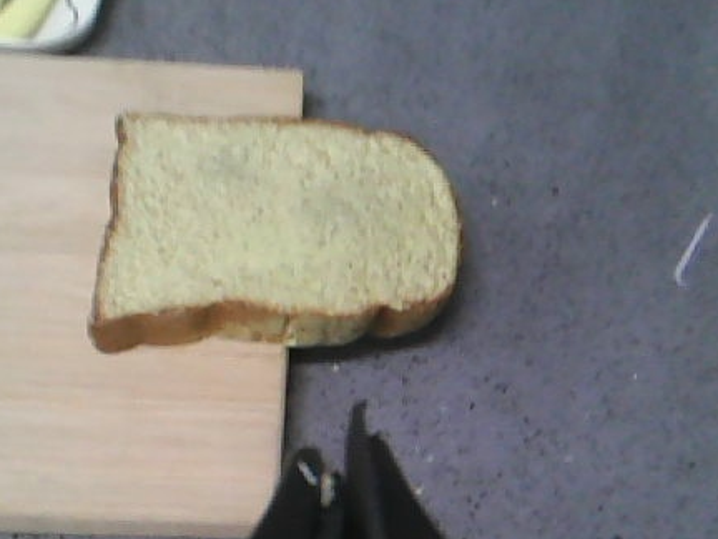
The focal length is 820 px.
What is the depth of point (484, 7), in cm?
48.5
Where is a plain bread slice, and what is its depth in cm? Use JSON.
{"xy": [271, 233], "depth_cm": 31.9}
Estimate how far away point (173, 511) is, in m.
0.26
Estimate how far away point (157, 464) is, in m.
0.27
